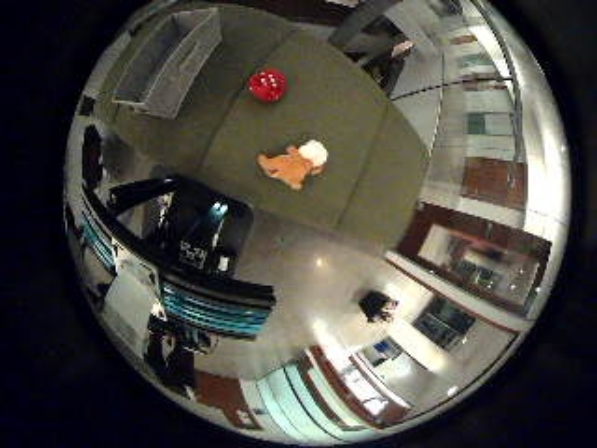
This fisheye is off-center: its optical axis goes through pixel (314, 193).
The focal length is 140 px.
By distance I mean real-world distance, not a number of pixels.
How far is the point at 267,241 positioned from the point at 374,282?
5.032 ft

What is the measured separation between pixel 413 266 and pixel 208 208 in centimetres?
183.4

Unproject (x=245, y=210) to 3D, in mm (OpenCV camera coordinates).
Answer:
(-296, 86, 543)

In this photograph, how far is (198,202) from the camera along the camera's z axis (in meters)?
0.456

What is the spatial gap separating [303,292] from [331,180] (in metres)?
1.177

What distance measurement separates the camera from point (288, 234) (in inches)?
39.59

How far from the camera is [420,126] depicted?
202.3cm

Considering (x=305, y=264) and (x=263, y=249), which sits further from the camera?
(x=305, y=264)

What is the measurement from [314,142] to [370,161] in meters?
0.321

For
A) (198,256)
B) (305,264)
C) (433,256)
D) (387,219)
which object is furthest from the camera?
(433,256)

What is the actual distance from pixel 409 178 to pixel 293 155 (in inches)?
28.74

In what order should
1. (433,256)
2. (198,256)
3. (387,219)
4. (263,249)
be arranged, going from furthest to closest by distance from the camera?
(433,256) → (263,249) → (387,219) → (198,256)

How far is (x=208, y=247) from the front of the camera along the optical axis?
8.93 inches

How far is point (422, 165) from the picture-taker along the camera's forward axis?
808mm

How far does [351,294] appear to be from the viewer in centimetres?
141.0

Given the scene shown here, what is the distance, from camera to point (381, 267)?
1552mm

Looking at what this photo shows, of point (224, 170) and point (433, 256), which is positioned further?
point (433, 256)

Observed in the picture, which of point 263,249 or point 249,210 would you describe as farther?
point 263,249

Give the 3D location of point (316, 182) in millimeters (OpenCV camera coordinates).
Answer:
(0, -27, 521)

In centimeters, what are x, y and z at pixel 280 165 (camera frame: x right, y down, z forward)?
(-9.9, -6.7, 38.1)

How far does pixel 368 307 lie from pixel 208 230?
6.670ft

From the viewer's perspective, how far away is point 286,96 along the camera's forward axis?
0.424 meters

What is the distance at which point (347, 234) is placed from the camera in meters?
0.628
